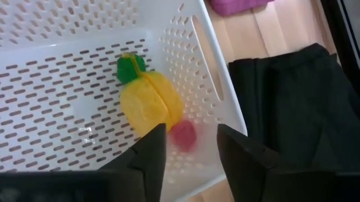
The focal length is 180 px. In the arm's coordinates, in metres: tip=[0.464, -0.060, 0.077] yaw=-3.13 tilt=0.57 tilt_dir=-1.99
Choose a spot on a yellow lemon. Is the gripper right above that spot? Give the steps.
Yellow lemon: at (150, 103)
Where the gripper would land: (170, 130)
Error right in the image ≈ -0.023 m
Error up in the image ≈ 0.022 m
Image right, in the arm's axes = (cos(yaw), sin(yaw)) = (cos(-3.13), sin(-3.13)) = (-1.000, -0.012)
Image up, in the arm's axes = (-sin(yaw), cos(yaw)) = (0.012, -1.000)
Move = error right × image right + error up × image up = -0.023 × (-1.000, -0.012) + 0.022 × (0.012, -1.000) = (0.023, -0.022) m
Target = tip + move = (0.464, -0.060) + (0.023, -0.022) = (0.487, -0.082) m
Length of the move = √(0.023² + (-0.022)²) = 0.032 m
Lined up (within 0.02 m)? 0.032 ≥ 0.02, so no
